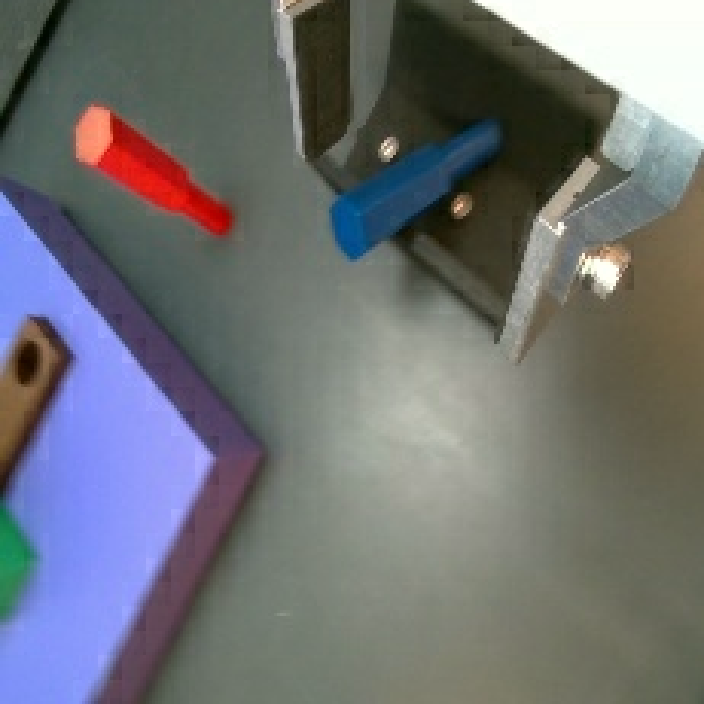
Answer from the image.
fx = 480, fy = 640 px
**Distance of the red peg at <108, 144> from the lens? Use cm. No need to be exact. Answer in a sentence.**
The red peg at <108, 144> is at a depth of 22 centimeters.

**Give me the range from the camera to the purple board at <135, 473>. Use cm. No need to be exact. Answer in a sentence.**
The z-distance from the camera to the purple board at <135, 473> is 25 centimeters.

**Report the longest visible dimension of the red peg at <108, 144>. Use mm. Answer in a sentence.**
The object referred to as the red peg at <108, 144> is roughly 96 millimeters long.

